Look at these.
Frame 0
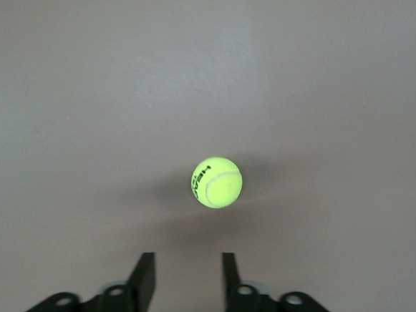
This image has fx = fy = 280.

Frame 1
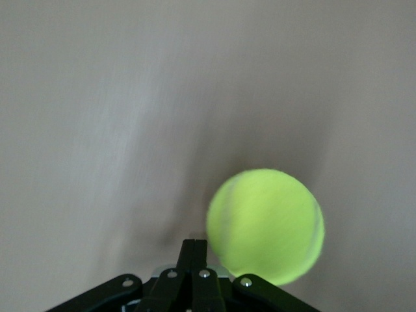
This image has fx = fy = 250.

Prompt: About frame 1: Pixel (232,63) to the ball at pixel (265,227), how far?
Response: 105 mm

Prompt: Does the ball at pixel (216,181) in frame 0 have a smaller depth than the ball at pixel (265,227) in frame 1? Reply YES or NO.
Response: NO

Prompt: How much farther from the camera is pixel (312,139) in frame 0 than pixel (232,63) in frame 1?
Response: 206 mm

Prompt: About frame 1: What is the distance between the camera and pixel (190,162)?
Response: 163 mm

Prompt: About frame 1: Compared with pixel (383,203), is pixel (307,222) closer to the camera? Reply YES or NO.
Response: YES

